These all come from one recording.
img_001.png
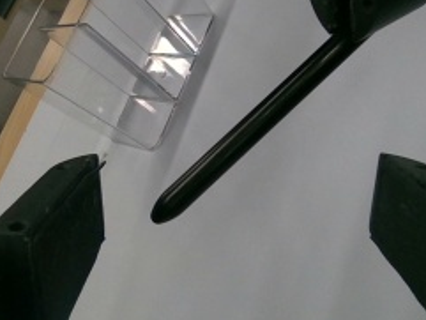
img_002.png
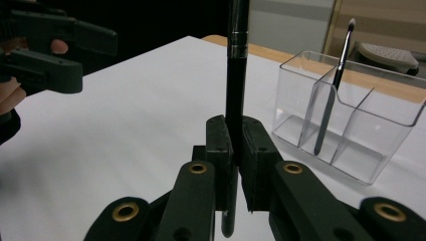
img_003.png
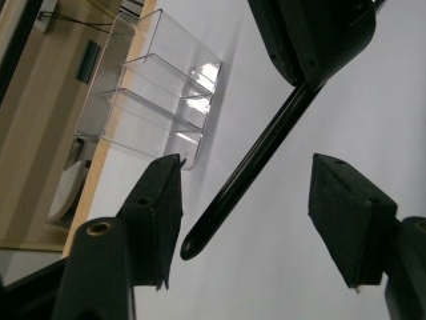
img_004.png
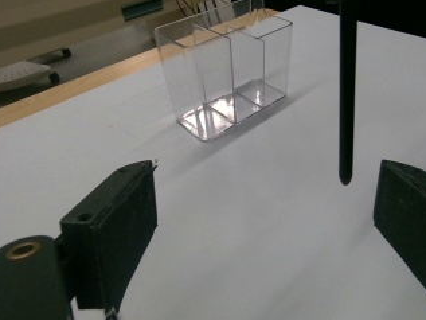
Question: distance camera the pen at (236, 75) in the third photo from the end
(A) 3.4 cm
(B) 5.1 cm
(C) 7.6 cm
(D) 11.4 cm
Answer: (C) 7.6 cm

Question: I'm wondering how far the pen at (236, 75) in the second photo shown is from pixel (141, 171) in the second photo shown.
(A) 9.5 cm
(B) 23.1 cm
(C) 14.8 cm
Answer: (B) 23.1 cm

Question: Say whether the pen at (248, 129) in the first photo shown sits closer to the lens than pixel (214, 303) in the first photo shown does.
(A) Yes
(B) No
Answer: (A) Yes

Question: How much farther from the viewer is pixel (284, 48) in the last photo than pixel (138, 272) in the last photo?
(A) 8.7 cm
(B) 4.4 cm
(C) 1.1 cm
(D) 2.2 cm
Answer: (A) 8.7 cm

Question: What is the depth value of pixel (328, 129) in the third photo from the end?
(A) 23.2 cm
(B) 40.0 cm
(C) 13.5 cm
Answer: (A) 23.2 cm

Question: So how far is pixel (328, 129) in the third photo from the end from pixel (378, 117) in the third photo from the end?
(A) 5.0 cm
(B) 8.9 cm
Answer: (A) 5.0 cm

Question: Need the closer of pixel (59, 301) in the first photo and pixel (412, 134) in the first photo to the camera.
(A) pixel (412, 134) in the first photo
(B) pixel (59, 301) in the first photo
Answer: (B) pixel (59, 301) in the first photo

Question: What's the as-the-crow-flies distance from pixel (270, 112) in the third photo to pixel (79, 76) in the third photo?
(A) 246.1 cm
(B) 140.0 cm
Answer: (B) 140.0 cm

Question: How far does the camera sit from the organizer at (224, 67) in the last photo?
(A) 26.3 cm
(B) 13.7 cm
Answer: (A) 26.3 cm

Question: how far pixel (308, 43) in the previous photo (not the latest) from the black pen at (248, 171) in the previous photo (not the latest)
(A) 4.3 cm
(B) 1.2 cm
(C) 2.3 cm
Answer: (A) 4.3 cm

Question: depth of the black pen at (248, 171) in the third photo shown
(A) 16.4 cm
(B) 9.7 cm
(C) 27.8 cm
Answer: (B) 9.7 cm

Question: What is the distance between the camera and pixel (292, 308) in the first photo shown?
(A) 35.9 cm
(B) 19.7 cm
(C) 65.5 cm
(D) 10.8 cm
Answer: (B) 19.7 cm

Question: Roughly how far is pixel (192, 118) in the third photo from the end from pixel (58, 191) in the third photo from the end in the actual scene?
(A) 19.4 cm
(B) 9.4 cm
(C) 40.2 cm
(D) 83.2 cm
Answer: (A) 19.4 cm

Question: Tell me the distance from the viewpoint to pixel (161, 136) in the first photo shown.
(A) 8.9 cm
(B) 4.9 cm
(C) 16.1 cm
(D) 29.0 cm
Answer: (D) 29.0 cm

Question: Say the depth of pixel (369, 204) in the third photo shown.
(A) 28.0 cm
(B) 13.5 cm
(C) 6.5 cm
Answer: (C) 6.5 cm

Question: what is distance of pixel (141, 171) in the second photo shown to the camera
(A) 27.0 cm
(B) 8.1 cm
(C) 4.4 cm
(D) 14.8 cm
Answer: (A) 27.0 cm

